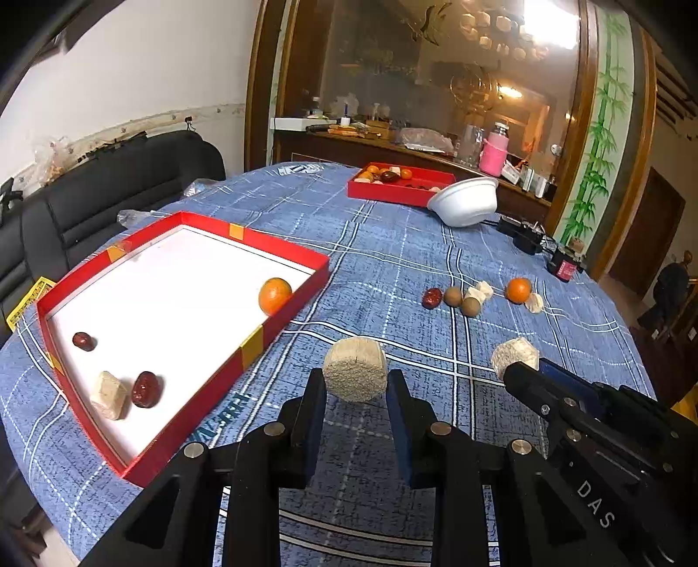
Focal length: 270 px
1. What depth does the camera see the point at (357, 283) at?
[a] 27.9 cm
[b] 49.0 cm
[a]
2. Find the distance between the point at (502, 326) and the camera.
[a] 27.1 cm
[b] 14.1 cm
[a]
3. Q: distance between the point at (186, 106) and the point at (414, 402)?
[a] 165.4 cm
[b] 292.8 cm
[a]
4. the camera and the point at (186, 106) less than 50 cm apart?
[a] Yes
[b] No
[b]
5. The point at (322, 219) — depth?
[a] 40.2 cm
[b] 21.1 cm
[a]
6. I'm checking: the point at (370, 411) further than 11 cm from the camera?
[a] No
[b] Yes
[b]
